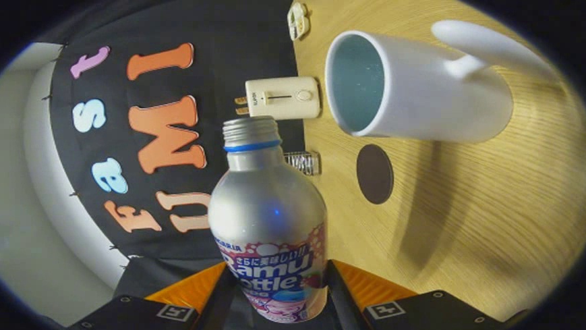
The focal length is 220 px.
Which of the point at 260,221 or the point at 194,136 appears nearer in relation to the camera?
the point at 260,221

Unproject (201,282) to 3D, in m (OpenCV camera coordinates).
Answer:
(-0.051, 0.076, 0.102)

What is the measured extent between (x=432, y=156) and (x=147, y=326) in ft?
0.810

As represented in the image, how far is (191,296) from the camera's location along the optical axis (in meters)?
0.085

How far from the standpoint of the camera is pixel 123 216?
0.994 metres

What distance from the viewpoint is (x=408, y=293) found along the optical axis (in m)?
0.085

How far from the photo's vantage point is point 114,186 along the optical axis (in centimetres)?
89.5

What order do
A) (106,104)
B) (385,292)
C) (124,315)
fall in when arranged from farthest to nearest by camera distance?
(106,104) > (385,292) > (124,315)

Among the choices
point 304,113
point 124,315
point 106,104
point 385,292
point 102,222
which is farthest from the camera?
point 102,222

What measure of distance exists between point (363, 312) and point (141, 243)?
5.008 ft

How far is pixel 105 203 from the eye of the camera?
3.054ft

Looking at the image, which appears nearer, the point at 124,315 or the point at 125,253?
the point at 124,315

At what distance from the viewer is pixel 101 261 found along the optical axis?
1305mm

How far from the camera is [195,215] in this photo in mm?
1077

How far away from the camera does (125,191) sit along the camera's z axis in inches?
36.33

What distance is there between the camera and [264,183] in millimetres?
103

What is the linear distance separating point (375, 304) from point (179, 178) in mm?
1050

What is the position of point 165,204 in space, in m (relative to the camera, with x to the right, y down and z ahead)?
(-0.671, 0.229, 1.011)

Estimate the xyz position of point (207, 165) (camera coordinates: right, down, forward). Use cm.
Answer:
(-38.5, -0.6, 94.7)

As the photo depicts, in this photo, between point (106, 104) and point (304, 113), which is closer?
point (304, 113)

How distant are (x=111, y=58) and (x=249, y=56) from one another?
627mm

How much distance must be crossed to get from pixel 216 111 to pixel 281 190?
32.82 inches

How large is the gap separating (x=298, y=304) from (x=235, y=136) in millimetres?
123
